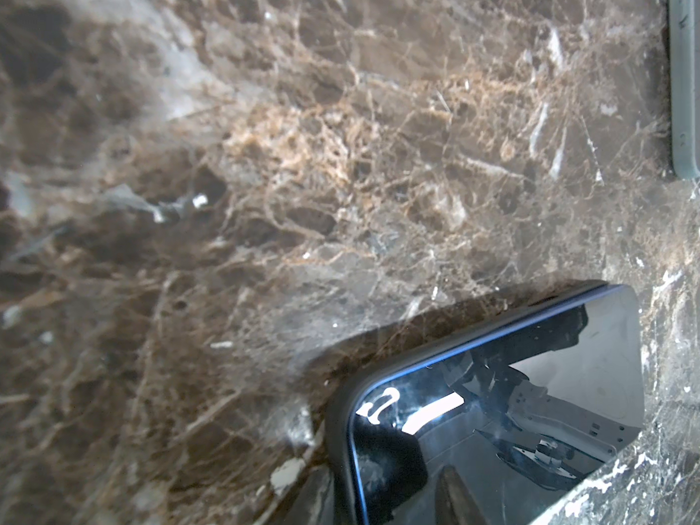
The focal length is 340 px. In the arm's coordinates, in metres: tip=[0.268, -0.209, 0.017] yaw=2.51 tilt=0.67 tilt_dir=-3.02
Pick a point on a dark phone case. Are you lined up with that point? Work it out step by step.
Dark phone case: at (343, 405)
Spot straight below the gripper: (376, 485)
Error right in the image ≈ -0.009 m
Error up in the image ≈ 0.023 m
Image right, in the arm's axes = (cos(yaw), sin(yaw)) = (cos(2.51), sin(2.51)) = (-0.807, 0.590)
Image up, in the arm's axes = (-sin(yaw), cos(yaw)) = (-0.590, -0.807)
Move = error right × image right + error up × image up = -0.009 × (-0.807, 0.590) + 0.023 × (-0.590, -0.807) = (-0.006, -0.024) m
Target = tip + move = (0.268, -0.209) + (-0.006, -0.024) = (0.262, -0.233) m
Distance to move = √((-0.006)² + (-0.024)²) = 0.025 m
Lined up (within 0.02 m)? 0.025 ≥ 0.02, so no
